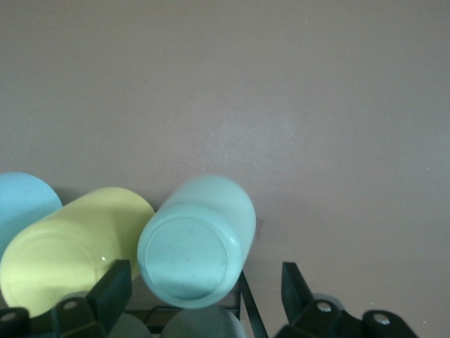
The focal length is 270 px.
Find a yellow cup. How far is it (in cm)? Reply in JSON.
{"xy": [57, 258], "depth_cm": 13.4}
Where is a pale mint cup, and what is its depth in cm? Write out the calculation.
Position in the image: (194, 244)
Edges: (153, 218), (243, 263)
Apparent span = √((243 − 153)² + (263 − 218)²) = 101 px
True span ≈ 5.5 cm
Distance = focal length × true span ÷ apparent span = 270 × 5.5 ÷ 101 = 14.7 cm
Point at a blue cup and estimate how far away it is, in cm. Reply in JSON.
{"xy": [29, 200], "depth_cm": 18.8}
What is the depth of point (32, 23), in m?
0.297
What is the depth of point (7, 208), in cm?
16.9
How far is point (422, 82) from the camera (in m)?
0.330
